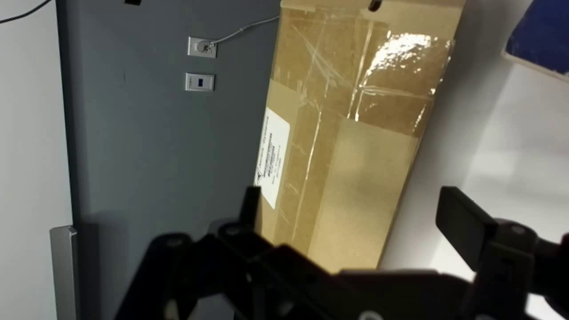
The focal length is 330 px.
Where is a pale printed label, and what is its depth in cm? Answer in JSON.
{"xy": [272, 158], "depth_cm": 25.8}
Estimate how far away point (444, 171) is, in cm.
18.5
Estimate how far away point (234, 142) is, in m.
1.513
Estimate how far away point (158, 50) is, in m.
1.178
